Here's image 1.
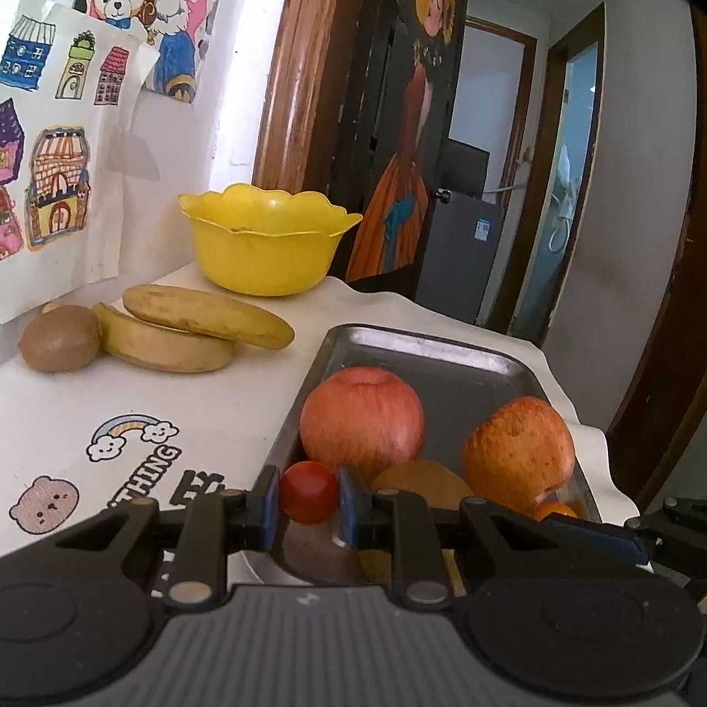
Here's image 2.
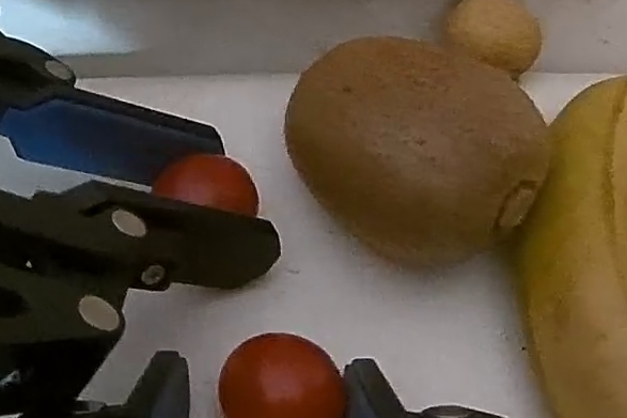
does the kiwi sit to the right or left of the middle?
right
